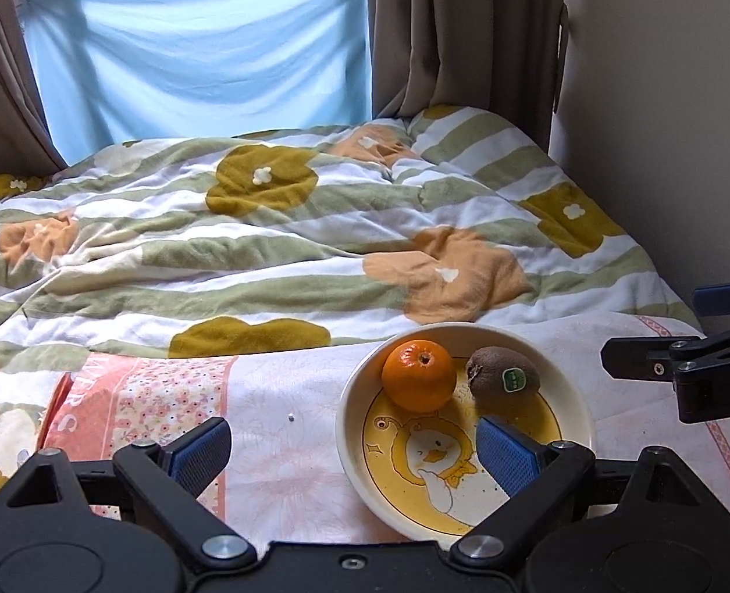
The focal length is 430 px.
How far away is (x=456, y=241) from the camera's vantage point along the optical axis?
0.80 m

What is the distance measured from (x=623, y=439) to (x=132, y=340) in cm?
69.9

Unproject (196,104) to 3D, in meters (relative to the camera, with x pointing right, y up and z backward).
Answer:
(-0.556, 0.654, -1.279)

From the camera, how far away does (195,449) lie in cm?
11.1

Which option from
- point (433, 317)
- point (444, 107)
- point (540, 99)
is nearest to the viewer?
point (433, 317)

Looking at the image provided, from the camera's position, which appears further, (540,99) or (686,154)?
(540,99)

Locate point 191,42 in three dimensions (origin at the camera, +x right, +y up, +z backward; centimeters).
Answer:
(-55.2, 83.4, -115.0)

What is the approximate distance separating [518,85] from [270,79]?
810 mm

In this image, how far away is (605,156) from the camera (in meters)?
1.07

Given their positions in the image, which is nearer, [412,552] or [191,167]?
[412,552]

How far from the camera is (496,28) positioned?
3.577ft

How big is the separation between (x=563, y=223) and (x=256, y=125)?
3.377 ft

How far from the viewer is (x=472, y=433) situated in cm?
32.2

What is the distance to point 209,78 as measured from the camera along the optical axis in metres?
1.24

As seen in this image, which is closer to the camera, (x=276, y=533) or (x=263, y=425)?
(x=276, y=533)

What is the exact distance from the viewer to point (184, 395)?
1.154ft

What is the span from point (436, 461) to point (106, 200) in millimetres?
996

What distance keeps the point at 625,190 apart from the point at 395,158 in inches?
25.36

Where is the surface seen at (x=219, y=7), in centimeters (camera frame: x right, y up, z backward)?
(-44.9, 92.7, -109.9)

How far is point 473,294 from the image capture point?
2.290 feet

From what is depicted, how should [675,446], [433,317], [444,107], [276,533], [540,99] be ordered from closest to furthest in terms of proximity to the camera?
[276,533] < [675,446] < [433,317] < [444,107] < [540,99]

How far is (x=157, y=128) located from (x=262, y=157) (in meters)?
0.65

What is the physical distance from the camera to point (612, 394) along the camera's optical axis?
1.148 ft
